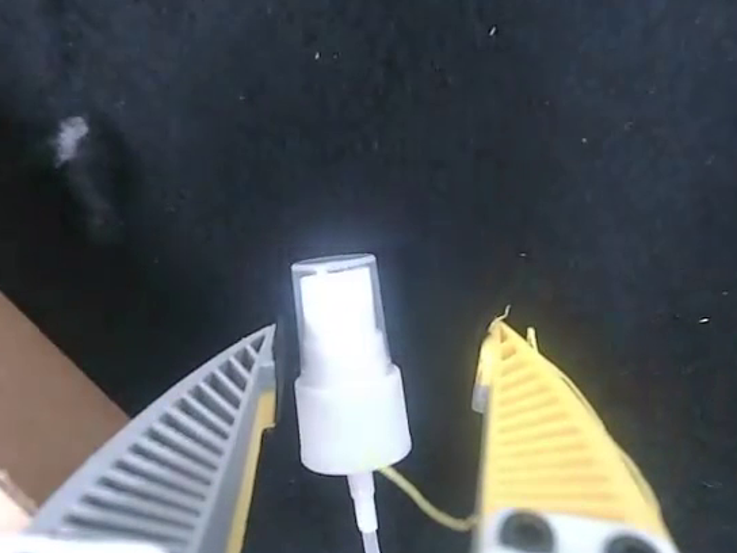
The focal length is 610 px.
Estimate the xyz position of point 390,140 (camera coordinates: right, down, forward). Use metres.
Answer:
(0.005, -0.032, 0.144)

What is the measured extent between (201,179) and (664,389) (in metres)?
0.125

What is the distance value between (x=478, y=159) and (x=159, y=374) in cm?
9.4

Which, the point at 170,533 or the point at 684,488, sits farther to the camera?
the point at 684,488

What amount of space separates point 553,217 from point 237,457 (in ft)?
0.311

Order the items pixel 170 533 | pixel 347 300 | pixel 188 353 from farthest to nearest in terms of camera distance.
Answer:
pixel 188 353, pixel 347 300, pixel 170 533

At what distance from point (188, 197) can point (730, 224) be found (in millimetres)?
132

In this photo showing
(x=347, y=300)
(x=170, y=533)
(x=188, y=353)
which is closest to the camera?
(x=170, y=533)

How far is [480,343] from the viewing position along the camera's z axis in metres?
0.155

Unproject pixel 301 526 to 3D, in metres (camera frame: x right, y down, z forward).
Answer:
(-0.018, 0.067, 0.168)

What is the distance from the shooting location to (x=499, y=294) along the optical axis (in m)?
0.153

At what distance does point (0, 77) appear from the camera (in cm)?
13.9

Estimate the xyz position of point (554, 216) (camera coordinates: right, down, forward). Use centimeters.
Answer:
(4.5, -1.5, 15.2)

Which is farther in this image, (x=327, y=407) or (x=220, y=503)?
(x=327, y=407)

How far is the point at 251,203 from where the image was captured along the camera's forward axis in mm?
144

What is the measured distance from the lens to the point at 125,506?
8.4 centimetres

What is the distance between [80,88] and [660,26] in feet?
0.451

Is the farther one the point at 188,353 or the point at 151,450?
the point at 188,353

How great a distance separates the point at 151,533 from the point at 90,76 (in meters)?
0.105

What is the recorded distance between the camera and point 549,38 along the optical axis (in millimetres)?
146

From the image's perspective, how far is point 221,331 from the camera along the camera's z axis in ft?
0.500

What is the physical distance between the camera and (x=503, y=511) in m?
0.081

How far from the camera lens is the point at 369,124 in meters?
0.143
